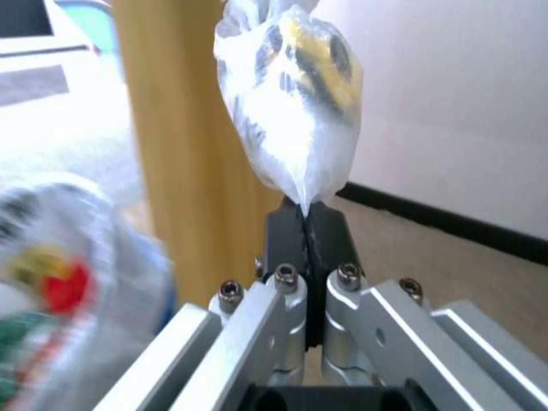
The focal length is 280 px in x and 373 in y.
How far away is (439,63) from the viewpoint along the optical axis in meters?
0.738

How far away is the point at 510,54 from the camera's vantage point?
64.9cm

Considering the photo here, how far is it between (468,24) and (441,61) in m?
0.081

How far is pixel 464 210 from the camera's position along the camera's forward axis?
31.58 inches

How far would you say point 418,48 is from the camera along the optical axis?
0.756 metres

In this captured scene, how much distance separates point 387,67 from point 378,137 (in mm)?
162

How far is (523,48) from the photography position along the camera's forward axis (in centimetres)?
63.3

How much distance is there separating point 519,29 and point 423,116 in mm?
238

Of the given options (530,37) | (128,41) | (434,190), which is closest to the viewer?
(128,41)

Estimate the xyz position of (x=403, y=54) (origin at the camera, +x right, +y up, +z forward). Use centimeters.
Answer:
(36.7, 31.8, 78.1)

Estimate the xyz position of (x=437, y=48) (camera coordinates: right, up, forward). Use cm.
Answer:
(43.3, 30.9, 72.9)

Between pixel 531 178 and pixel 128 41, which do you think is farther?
pixel 531 178

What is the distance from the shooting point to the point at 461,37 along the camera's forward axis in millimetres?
693

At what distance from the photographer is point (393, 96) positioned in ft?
2.726

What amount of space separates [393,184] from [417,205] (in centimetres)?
8.8

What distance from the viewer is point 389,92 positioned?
2.737ft

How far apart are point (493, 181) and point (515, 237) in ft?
0.424

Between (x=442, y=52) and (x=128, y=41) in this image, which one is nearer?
(x=128, y=41)

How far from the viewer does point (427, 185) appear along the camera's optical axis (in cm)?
84.5

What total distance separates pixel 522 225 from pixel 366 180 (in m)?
0.426

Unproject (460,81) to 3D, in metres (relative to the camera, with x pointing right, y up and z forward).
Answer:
(0.489, 0.242, 0.721)

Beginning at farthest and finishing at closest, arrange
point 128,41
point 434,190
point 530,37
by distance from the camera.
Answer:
point 434,190 → point 530,37 → point 128,41
